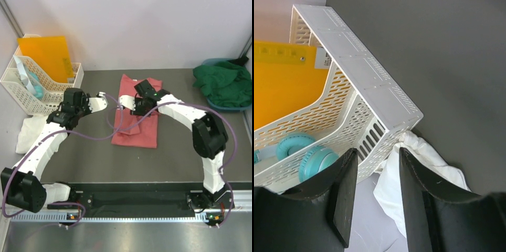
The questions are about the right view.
closer one? the white t-shirt at x=389, y=188 / the white lattice basket at x=363, y=90
Answer in a sentence.
The white lattice basket is nearer the lens.

closer one? pixel x=271, y=46 / pixel x=343, y=201
Answer in a sentence.
Pixel x=343, y=201 is nearer the lens.

closer one? pixel x=365, y=145 / pixel x=336, y=78
Answer in a sentence.
Pixel x=336, y=78 is nearer the lens.

closer one? pixel x=286, y=89 / pixel x=359, y=149
Answer in a sentence.
Pixel x=286, y=89 is nearer the lens.

From this vantage point, how far off is pixel x=254, y=80? Answer in a sentence.
I'd estimate 358 mm.

